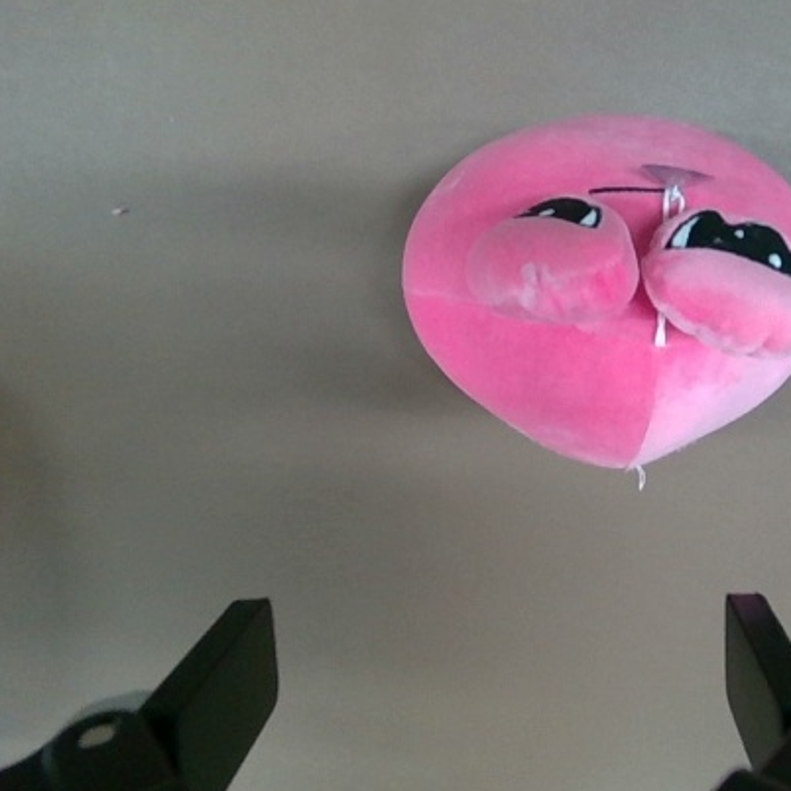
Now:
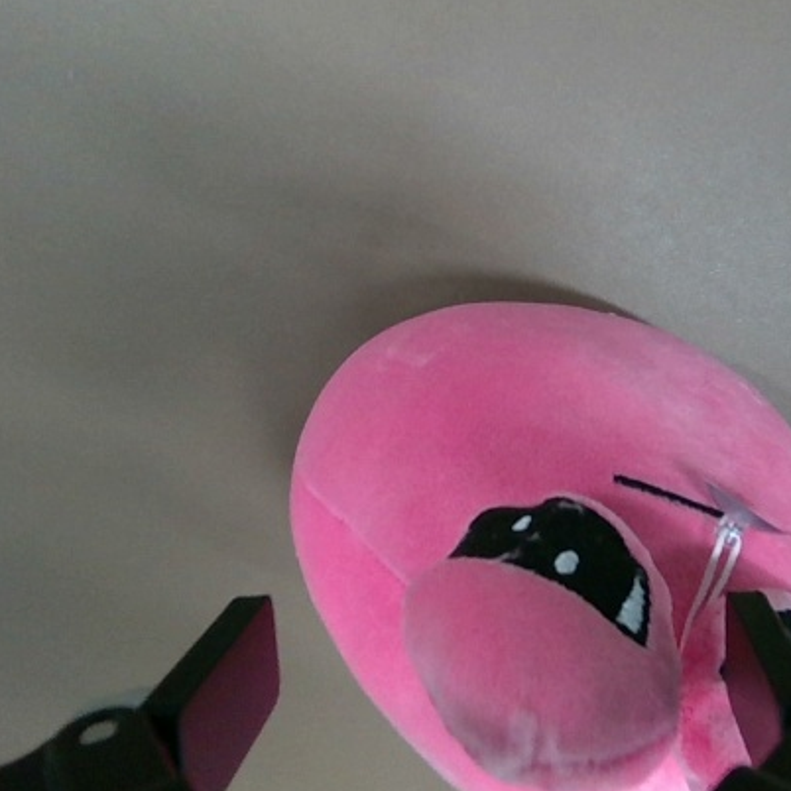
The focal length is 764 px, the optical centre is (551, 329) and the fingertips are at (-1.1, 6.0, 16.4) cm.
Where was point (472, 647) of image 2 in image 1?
[495, 254]
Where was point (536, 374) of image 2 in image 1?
[522, 155]
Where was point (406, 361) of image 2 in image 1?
[445, 190]
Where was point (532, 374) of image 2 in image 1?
[520, 156]
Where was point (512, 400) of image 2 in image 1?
[511, 173]
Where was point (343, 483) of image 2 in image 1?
[429, 274]
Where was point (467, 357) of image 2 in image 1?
[479, 166]
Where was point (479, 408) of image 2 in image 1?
[492, 186]
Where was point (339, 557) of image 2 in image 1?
[445, 322]
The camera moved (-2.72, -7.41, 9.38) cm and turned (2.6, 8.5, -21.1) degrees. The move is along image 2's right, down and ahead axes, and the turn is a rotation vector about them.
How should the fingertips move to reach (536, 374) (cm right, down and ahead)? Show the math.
In image 1: (522, 155)
Lens distortion: small
With the camera's turn undone = (522, 155) rotated by (-2.6, -8.5, 21.1) degrees = (469, 169)
Shift in y = 169 − 374 = -205 px
Pixels from centre = 169 − 329 = -160 px
Depth = (focal length × move down − pixels from centre × move ahead) / shift = (764 × (-7.41) − (-160) × 9.38) / (-205) = (-5661.24 − (-1500.8)) / (-205) = -4160.44 / (-205) = 20.3 cm
Right of the camera = (x − centre x) × depth / focal length = (536 − 551) × 20.3 / 764 = -0.4 cm
Down from the camera = (y − centre y) × depth / focal length = (374 − 329) × 20.3 / 764 = 1.2 cm
From the fingertips = (right, down, depth) − fingertips = (-0.4, 1.2, 20.3) − (-1.1, 6.0, 16.4) = (0.7, -4.8, 3.9) cm
Would the fingertips close on that exact spot? no
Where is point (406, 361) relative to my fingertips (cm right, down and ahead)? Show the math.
In image 1: (445, 190)
Lens distortion: small
With the camera's turn undone = (445, 190) rotated by (-2.6, -8.5, 21.1) degrees = (383, 171)
Shift in y = 171 − 361 = -190 px
Pixels from centre = 171 − 329 = -158 px
Depth = (focal length × move down − pixels from centre × move ahead) / shift = (764 × (-7.41) − (-158) × 9.38) / (-190) = (-5661.24 − (-1482.04)) / (-190) = -4179.2 / (-190) = 22.0 cm
Right of the camera = (x − centre x) × depth / focal length = (406 − 551) × 22.0 / 764 = -4.2 cm
Down from the camera = (y − centre y) × depth / focal length = (361 − 329) × 22.0 / 764 = 0.9 cm
From the fingertips = (right, down, depth) − fingertips = (-4.2, 0.9, 22.0) − (-1.1, 6.0, 16.4) = (-3.1, -5.1, 5.6) cm
Would the fingertips close on that exact spot? no
